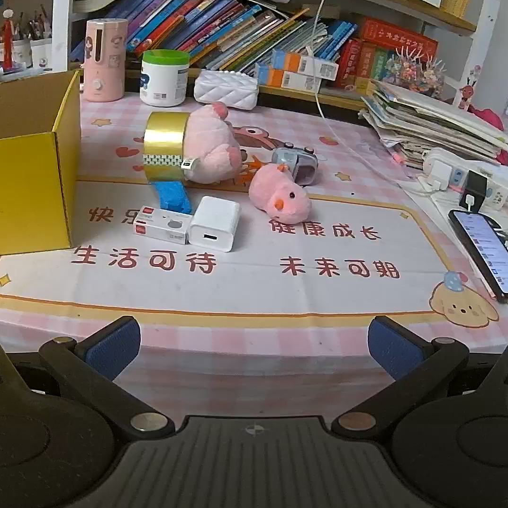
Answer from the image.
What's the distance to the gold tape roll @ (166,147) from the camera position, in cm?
35.2 centimeters
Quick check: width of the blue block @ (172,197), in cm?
3.1 centimeters
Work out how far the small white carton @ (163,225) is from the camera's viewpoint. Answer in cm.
33.6 centimeters
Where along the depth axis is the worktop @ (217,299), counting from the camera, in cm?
29.6 centimeters
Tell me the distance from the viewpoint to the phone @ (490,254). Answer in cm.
39.4 centimeters
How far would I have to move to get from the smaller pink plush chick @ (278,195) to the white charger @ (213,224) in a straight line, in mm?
86 millimeters
